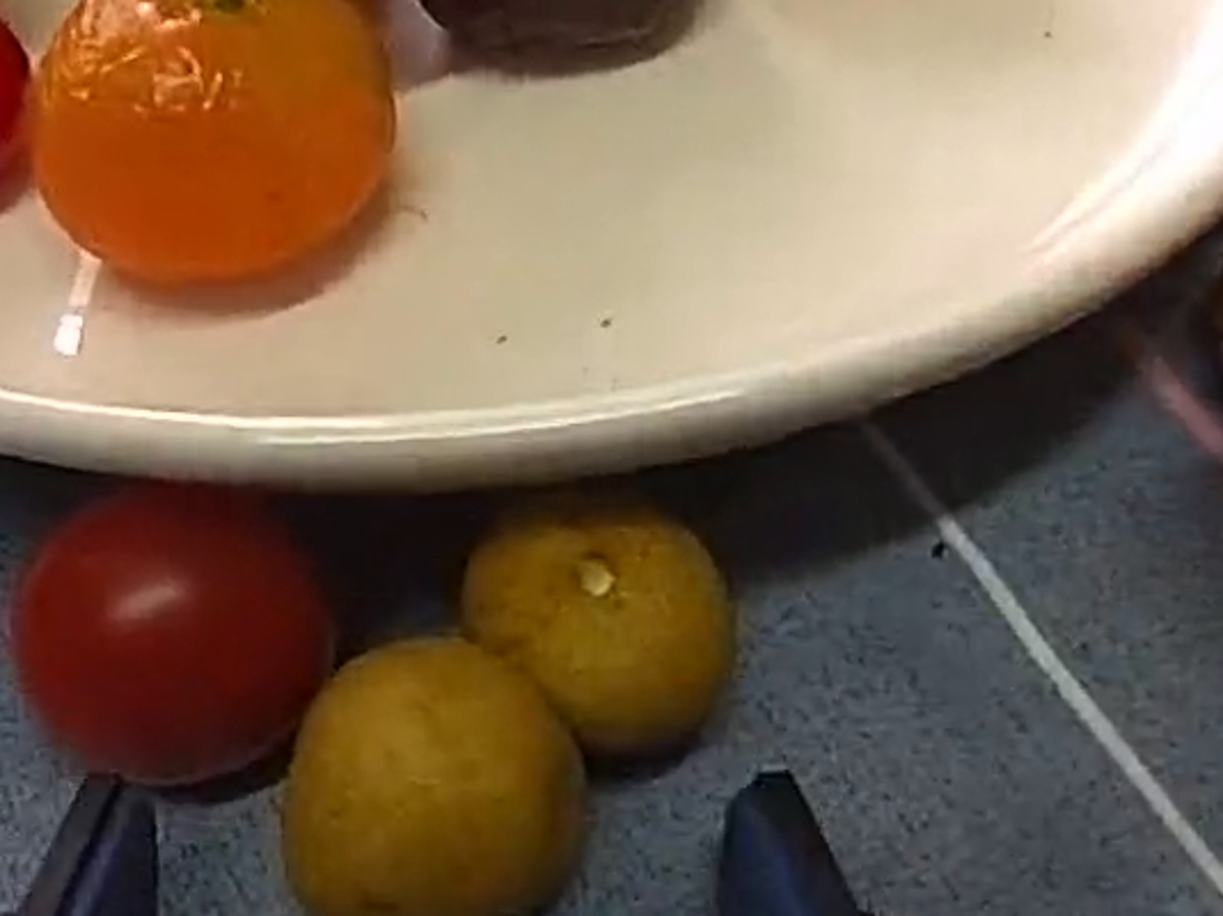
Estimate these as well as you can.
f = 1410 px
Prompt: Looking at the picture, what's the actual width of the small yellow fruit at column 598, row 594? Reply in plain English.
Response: From the image, the width of the small yellow fruit at column 598, row 594 is estimated at 0.026 metres.

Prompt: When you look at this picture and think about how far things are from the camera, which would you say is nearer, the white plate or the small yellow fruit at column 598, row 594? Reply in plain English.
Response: Of the white plate and the small yellow fruit at column 598, row 594, the camera is closer to the small yellow fruit.

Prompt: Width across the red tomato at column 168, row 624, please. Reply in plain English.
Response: Side to side, the width of the red tomato at column 168, row 624 is about 0.029 metres.

